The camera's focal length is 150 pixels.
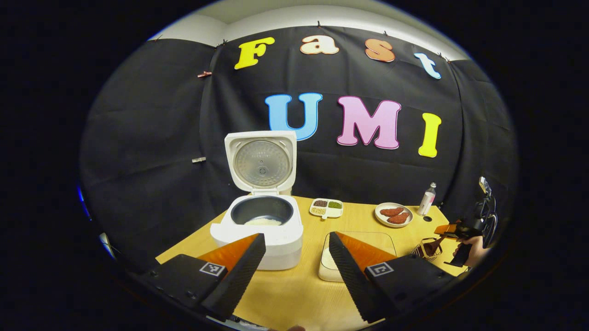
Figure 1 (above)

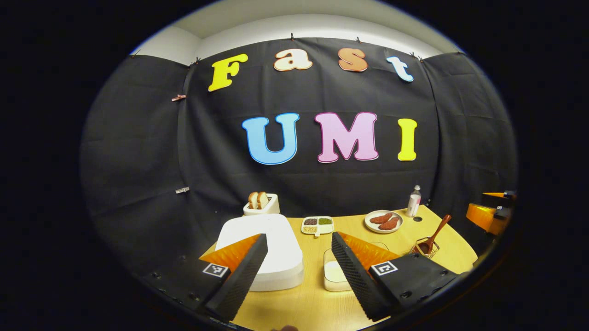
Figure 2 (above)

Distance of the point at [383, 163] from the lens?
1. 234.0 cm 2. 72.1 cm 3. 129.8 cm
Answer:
2.
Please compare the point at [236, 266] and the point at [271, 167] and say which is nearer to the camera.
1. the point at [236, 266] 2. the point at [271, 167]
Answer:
1.
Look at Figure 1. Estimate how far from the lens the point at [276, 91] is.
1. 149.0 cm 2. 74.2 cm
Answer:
2.
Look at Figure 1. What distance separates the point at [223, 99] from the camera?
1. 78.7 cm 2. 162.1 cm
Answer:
1.
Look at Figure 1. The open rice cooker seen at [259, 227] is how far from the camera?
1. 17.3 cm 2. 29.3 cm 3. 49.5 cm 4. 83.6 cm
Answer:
2.
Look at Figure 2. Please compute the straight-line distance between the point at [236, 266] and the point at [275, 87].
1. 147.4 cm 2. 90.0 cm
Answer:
2.
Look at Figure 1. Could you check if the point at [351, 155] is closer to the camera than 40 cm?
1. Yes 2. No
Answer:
2.
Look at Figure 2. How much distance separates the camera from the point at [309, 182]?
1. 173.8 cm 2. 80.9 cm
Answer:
2.
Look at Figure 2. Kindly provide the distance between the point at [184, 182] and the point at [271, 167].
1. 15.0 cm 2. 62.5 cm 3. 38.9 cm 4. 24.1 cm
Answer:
2.
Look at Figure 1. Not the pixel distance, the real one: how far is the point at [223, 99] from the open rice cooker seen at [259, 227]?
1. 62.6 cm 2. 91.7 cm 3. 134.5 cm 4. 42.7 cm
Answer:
2.
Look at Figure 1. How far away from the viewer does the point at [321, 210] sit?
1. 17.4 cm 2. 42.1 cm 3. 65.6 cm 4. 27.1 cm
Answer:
3.
